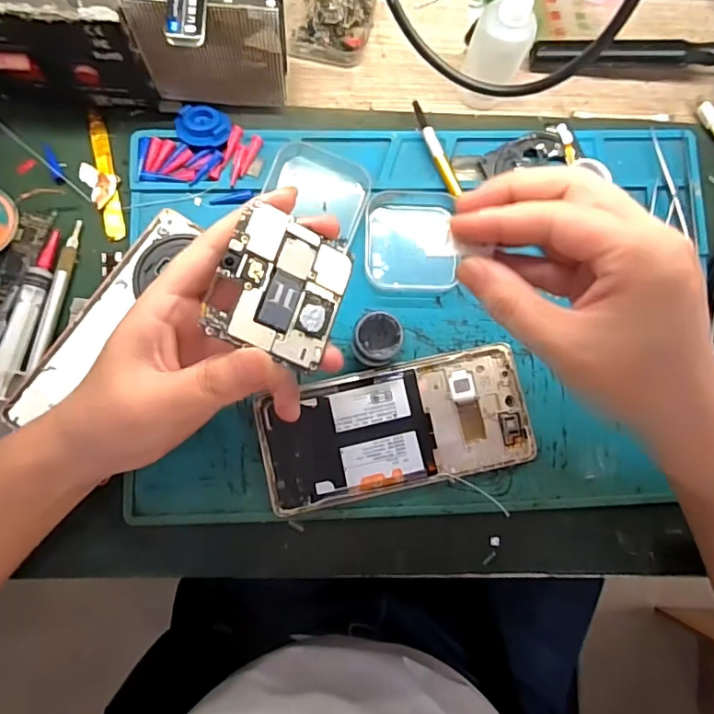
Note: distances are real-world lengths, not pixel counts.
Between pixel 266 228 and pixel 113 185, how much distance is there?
0.528 feet

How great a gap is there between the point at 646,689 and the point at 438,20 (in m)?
1.228

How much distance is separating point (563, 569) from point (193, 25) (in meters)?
0.367

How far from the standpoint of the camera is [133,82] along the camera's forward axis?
314mm

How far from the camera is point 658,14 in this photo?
381 mm

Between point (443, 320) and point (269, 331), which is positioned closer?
point (269, 331)

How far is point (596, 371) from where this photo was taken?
21.0 centimetres

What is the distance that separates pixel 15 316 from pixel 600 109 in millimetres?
411

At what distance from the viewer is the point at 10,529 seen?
261mm

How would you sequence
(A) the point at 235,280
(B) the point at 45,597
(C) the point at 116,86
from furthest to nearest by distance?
1. (B) the point at 45,597
2. (C) the point at 116,86
3. (A) the point at 235,280

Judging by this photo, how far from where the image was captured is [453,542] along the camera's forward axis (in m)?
0.323

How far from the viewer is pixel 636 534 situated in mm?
329

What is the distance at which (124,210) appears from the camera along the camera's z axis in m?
0.336

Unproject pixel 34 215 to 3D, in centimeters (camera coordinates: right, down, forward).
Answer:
(-20.4, -8.9, 33.1)

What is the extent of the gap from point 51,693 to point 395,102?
1.315 metres

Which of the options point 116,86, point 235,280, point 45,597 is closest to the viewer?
point 235,280

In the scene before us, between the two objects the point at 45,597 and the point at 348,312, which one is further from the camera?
the point at 45,597

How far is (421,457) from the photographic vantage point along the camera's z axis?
0.317 m

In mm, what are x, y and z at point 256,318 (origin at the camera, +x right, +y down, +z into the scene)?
(-45, -17, 232)

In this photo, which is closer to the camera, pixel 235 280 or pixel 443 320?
pixel 235 280

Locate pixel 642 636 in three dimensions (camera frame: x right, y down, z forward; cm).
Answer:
(57.0, 55.7, 104.5)

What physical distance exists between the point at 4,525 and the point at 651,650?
1.188 meters

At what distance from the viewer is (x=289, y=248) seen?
9.60 inches
